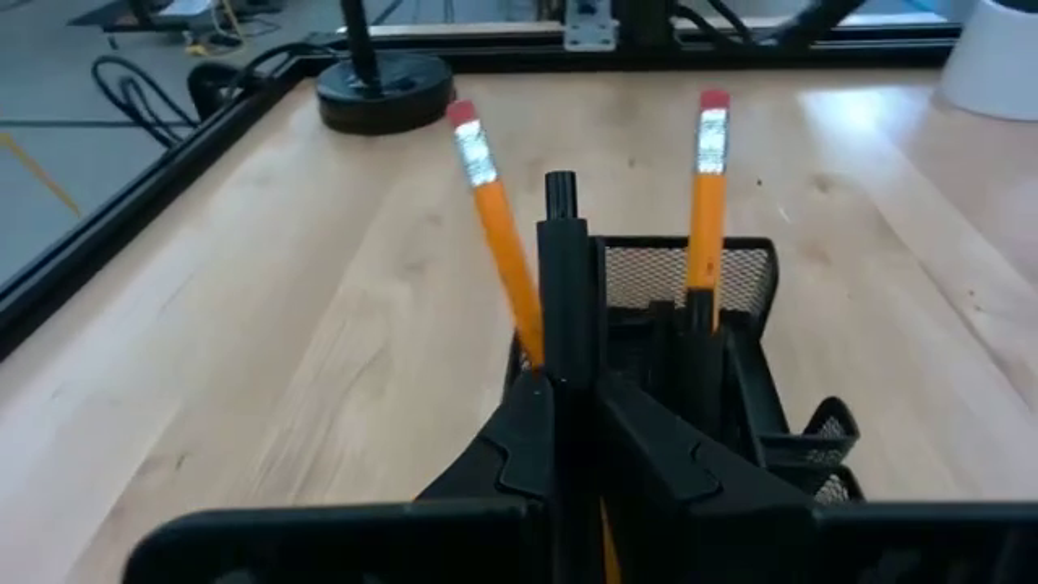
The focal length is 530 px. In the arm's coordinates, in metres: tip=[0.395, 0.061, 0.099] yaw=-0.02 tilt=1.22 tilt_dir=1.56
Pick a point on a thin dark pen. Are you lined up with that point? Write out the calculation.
Thin dark pen: pixel (558, 258)
Where the gripper would land if lowered vertically: (572, 389)
Offset right in the picture: about -0.002 m
Offset up in the picture: about 0.012 m
Picture right, in the arm's axes = (cos(yaw), sin(yaw)) = (cos(-0.02), sin(-0.02)) = (1.000, -0.020)
Picture up, in the arm's axes = (-sin(yaw), cos(yaw)) = (0.020, 1.000)
Move = offset right * picture right + offset up * picture up = -0.002 * (1.000, -0.020) + 0.012 * (0.020, 1.000) = (-0.002, 0.012) m
New position = tip + move = (0.395, 0.061) + (-0.002, 0.012) = (0.393, 0.073) m
Length of the move = sqrt((-0.002)^2 + 0.012^2) = 0.012 m
Lined up (within 0.02 m)? 0.012 < 0.02, so yes
